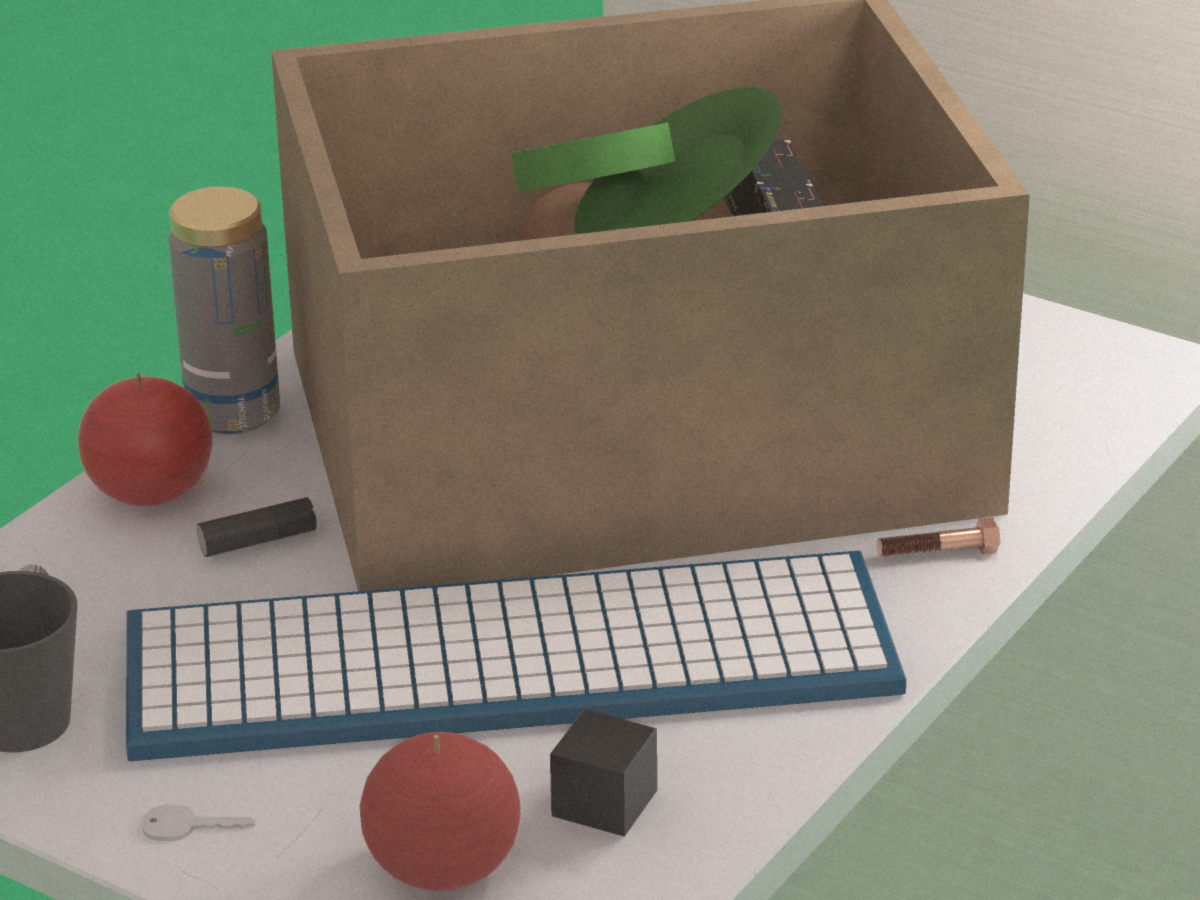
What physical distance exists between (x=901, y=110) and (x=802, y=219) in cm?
23.6

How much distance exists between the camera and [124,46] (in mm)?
4710

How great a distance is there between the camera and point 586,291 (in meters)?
1.763

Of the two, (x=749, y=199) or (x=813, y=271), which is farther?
(x=749, y=199)

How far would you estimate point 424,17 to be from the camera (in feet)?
15.702

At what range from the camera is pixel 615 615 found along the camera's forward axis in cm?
179.4

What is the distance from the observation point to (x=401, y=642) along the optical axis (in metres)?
1.774

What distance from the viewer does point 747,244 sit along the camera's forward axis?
176.9cm

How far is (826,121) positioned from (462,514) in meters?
0.423

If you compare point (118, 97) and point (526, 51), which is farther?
point (118, 97)

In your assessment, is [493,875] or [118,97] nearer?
[493,875]

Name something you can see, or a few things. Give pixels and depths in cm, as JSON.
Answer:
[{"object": "battery", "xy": [256, 526], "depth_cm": 187.8}, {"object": "key", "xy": [184, 822], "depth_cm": 166.1}]

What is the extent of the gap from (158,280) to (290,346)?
6.677ft

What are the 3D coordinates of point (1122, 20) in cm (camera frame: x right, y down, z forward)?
(35.4, -29.1, 211.5)

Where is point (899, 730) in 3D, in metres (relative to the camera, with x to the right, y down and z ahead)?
(0.167, 0.156, 1.739)

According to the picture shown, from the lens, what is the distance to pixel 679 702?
1735mm

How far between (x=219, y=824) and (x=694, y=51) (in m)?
0.639

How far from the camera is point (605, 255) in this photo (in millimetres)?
1753
